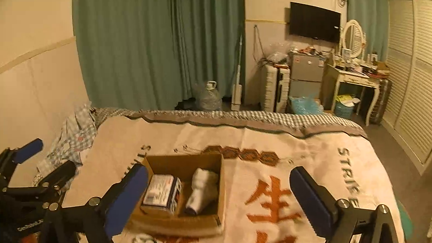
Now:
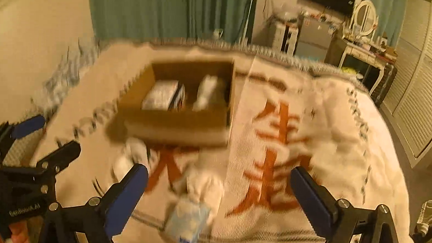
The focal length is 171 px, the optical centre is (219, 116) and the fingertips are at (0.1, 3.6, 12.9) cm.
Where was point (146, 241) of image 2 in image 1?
out of view
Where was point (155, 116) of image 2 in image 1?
[157, 220]
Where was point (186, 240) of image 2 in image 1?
out of view
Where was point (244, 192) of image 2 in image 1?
out of view
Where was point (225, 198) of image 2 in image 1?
out of view
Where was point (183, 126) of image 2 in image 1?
[181, 228]
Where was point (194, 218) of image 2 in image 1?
out of view
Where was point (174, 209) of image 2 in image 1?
out of view
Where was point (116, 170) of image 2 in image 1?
out of view
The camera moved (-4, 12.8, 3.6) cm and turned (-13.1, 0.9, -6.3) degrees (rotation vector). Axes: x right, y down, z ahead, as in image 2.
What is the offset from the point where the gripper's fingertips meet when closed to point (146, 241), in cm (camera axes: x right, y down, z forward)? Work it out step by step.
Same point in image 1: out of view, so can't triangulate
Depth ≈ 19.6 cm
Right of the camera ≈ -11.6 cm
Down from the camera ≈ 19.7 cm
From the fingertips = (right, down, depth) - fingertips = (-11.6, 19.7, 19.6) - (0.1, 3.6, 12.9) = (-11.7, 16.1, 6.7) cm
If I closed now, would that point be between the fingertips? no
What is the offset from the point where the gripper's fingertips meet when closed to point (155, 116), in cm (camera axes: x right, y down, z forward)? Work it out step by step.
Same point in image 1: (157, 220)
Lens distortion: too large to triangulate
Depth ≈ 27.8 cm
Right of the camera ≈ -10.9 cm
Down from the camera ≈ -0.1 cm
From the fingertips = (right, down, depth) - fingertips = (-10.9, -0.1, 27.8) - (0.1, 3.6, 12.9) = (-11.0, -3.7, 14.9) cm
If I closed now, would that point be between the fingertips? no
